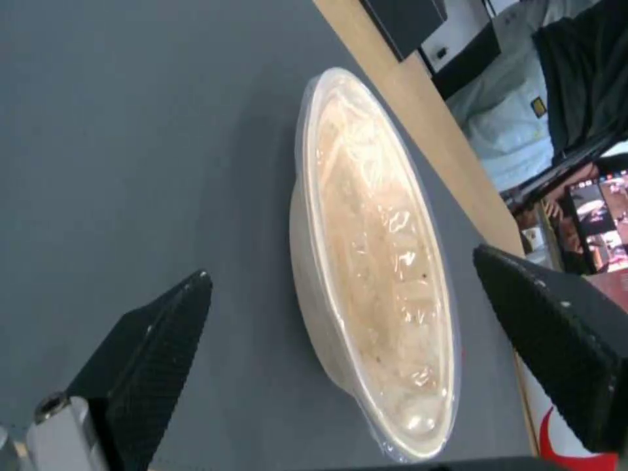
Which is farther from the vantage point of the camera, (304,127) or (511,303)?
(304,127)

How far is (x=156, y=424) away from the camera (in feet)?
0.280

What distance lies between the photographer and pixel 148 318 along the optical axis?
8.8 centimetres

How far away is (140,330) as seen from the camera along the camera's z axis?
3.35 inches

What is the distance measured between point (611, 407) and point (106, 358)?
4.69 inches

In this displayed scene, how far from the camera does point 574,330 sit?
7.8cm

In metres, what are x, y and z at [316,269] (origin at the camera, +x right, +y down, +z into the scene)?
(0.001, 0.012, 0.176)

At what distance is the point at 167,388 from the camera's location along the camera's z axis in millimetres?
90

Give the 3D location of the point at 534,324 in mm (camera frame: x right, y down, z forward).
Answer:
(64, 18, 92)

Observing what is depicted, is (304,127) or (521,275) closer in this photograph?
(521,275)

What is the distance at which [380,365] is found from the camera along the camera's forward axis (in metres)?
0.232

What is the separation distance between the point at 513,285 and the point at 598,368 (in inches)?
1.13

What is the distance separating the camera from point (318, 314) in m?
0.186

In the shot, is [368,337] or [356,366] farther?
[368,337]

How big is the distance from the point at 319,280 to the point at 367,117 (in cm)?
13.6

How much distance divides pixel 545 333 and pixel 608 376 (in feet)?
0.055

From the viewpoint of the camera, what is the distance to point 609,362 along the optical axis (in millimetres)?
72
